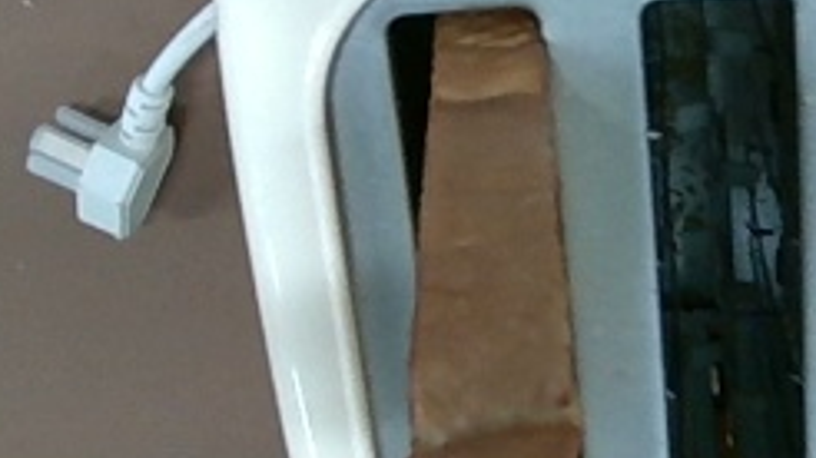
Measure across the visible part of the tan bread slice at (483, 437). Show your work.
True span ≈ 1.9 cm
Opposite edges: (416, 433), (578, 443)
Span in pixels = √((578 - 416)² + (443 - 433)²) = 162 px
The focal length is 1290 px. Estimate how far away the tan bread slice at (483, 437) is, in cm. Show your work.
Distance from the camera = focal length × true span / span in pixels = 1290 × 1.9 / 162 = 15.1 cm
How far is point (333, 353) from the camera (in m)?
0.226
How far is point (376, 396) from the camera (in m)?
0.230
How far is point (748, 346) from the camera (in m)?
0.233
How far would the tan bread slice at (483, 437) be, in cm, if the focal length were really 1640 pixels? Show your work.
Distance from the camera = focal length × true span / span in pixels = 1640 × 1.9 / 162 = 19.2 cm
